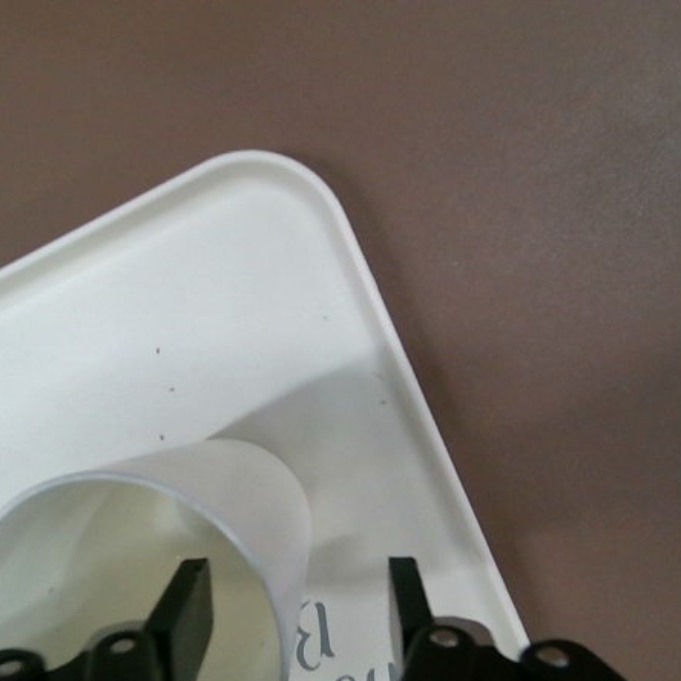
Operator: Please estimate how far the tray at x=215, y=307 lies ahead of the gripper tips along its pointing axis. Measure in centimeters.
Robot: About 4.6cm.
Operator: How far does the cup at x=75, y=560 sit to either side of the jaws in centimeters?
Robot: About 6.1cm to the left, I think.
Operator: Does the tray sit on the left-hand side of the gripper in this picture? Write 1 for yes and 0 for no.
Robot: 1
Operator: Depth of the cup at x=75, y=560 from the viewer in centimeters?
Robot: Close to 16.3cm.
